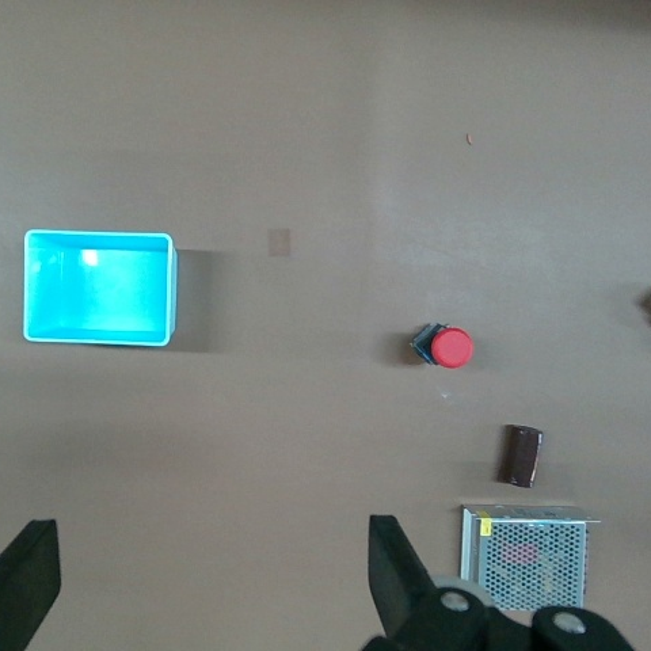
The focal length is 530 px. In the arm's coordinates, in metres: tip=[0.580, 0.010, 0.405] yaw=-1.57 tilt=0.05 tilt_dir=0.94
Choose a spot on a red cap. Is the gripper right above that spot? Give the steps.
Red cap: pixel (452, 346)
Spot straight below the gripper: (257, 366)
Error right in the picture ≈ 0.186 m
Error up in the picture ≈ 0.024 m
Picture right, in the arm's axes = (cos(yaw), sin(yaw)) = (cos(-1.57), sin(-1.57)) = (0.001, -1.000)
Picture up, in the arm's axes = (-sin(yaw), cos(yaw)) = (1.000, 0.001)
Move = error right · picture right + error up · picture up = 0.186 · (0.001, -1.000) + 0.024 · (1.000, 0.001) = (0.024, -0.186) m
New position = tip + move = (0.580, 0.010) + (0.024, -0.186) = (0.604, -0.176) m
Length of the move = √(0.024² + (-0.186)²) = 0.188 m
Lined up (within 0.02 m)? 0.188 ≥ 0.02, so no
